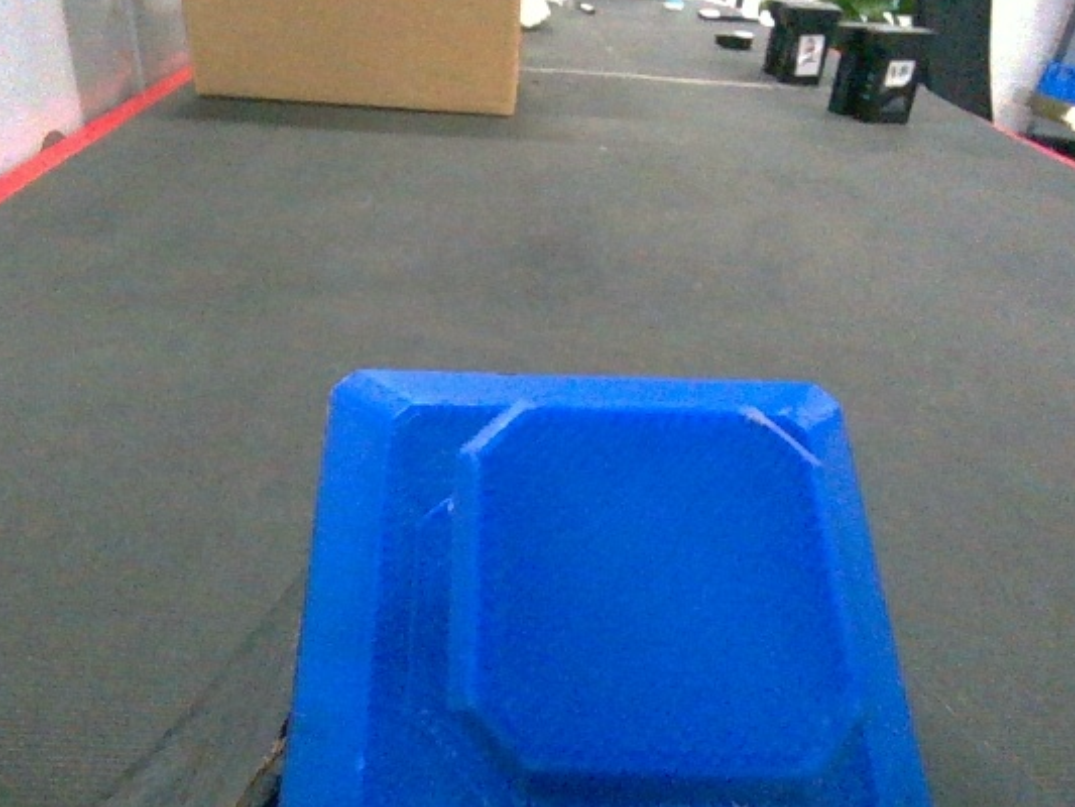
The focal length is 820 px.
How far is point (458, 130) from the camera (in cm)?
109.2
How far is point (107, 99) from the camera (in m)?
1.10
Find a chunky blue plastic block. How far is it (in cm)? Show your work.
Location: (630, 622)
Endpoints: (305, 605), (884, 605)
Span in pixels = 884 - 305 = 579 px
True span ~ 4.6 cm
Depth = focal length * true span / span in pixels = 820 * 4.6 / 579 = 6.5 cm
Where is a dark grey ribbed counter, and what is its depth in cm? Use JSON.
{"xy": [430, 216], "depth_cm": 80.6}
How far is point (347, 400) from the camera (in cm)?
7.1
